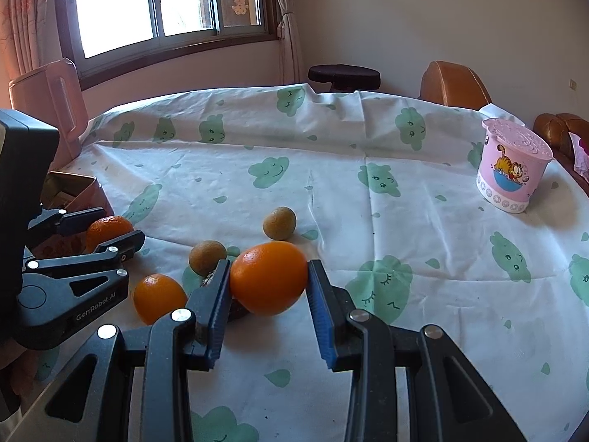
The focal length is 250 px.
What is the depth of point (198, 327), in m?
0.071
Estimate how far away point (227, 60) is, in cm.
161.0
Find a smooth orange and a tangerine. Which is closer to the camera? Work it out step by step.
Smooth orange: at (270, 275), depth ~ 10.2 cm
Tangerine: at (112, 226), depth ~ 17.9 cm
Comparison: 10.2 < 17.9
Answer: smooth orange
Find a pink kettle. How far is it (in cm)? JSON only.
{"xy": [61, 109], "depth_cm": 34.9}
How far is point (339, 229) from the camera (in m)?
0.205
